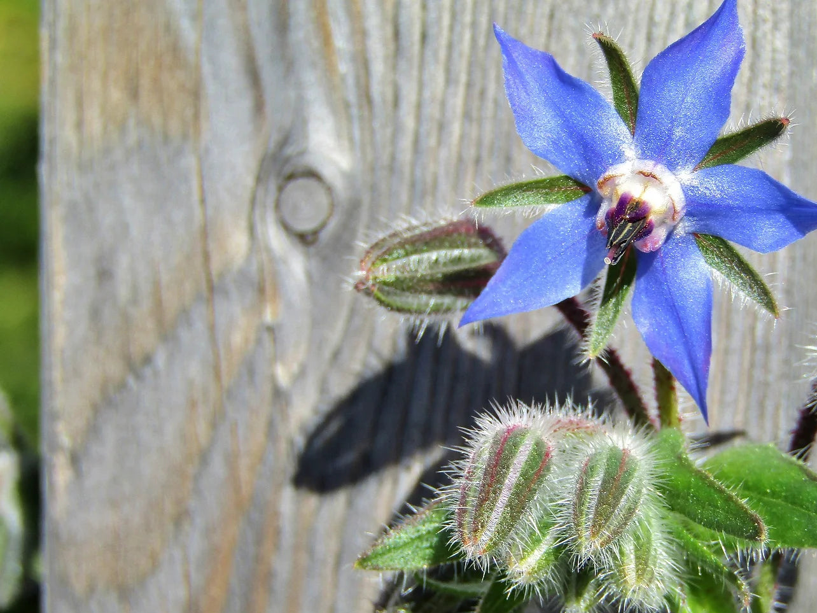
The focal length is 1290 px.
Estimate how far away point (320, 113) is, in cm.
12.4
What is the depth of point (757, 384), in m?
0.120
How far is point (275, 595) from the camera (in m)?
0.124
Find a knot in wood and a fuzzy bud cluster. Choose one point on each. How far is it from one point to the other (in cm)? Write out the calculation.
Knot in wood: at (304, 205), depth ≈ 12.5 cm
Fuzzy bud cluster: at (564, 508), depth ≈ 9.9 cm
Gap in the image plane ≈ 3.5 cm
Depth gap = 12.5 - 9.9 = 2.6 cm
Total distance = √(gap in the image plane² + depth gap²) = √(3.5² + 2.6²) = 4.4 cm
